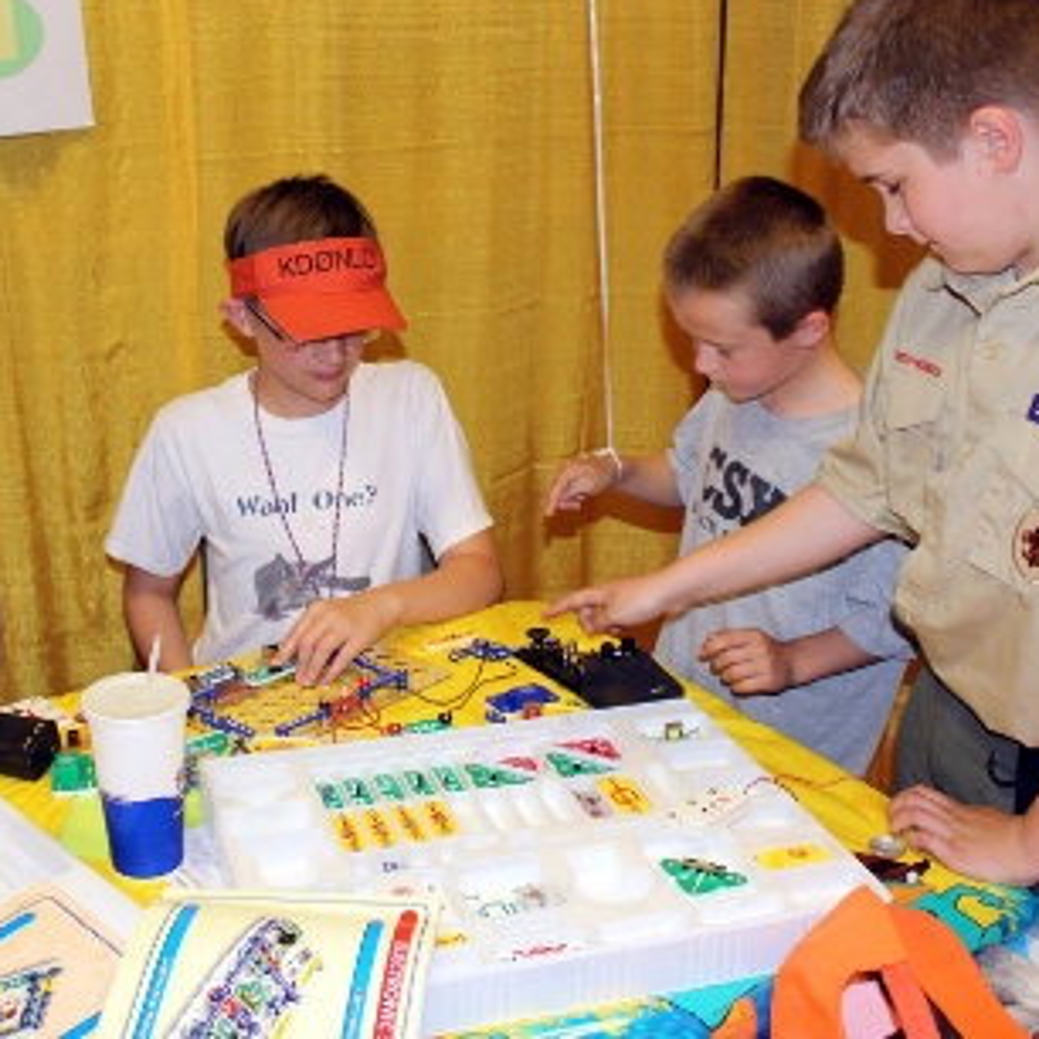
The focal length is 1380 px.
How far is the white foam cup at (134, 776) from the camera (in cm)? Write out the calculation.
Opposite edges: (134, 671), (134, 879)
Actual size ≈ 20.7 cm
Size in the image = 879 - 671 = 208 px
Distance from the camera = focal length * actual size / size in the image = 1380 * 20.7 / 208 = 137.3 cm
